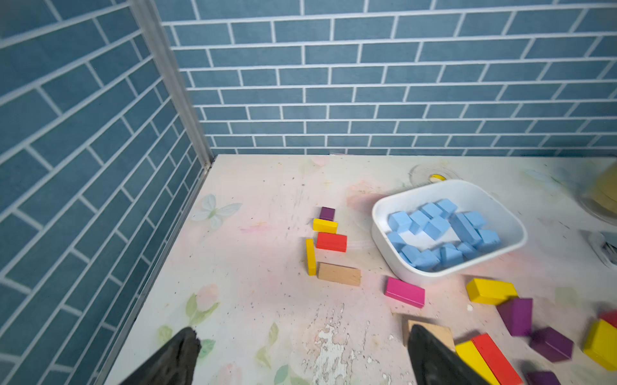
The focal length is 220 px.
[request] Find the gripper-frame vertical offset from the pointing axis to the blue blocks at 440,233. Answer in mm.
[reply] down by 144
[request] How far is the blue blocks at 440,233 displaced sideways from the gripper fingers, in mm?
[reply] right by 269
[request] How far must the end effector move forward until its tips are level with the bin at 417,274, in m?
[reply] 0.192
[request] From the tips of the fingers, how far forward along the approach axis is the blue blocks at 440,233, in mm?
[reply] 287
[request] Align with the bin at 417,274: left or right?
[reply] right
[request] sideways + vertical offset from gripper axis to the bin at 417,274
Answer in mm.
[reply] right by 180, down by 151
